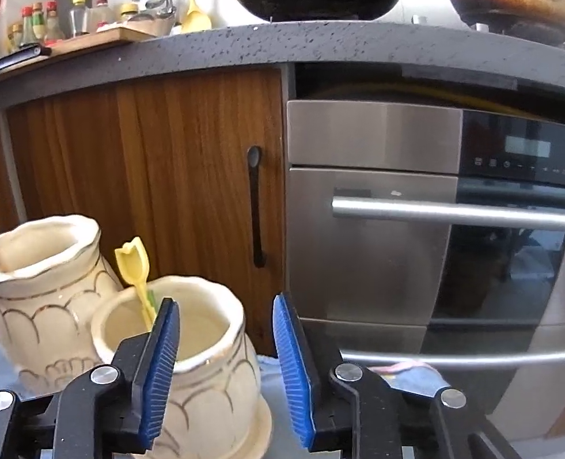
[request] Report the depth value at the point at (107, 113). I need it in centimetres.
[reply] 41.1
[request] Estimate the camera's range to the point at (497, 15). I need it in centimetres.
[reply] 47.0
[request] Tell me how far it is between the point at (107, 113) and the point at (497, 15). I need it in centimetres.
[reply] 67.7
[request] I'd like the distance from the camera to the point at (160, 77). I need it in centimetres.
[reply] 38.0
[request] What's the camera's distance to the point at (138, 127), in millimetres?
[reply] 412
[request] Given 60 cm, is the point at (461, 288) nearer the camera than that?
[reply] yep
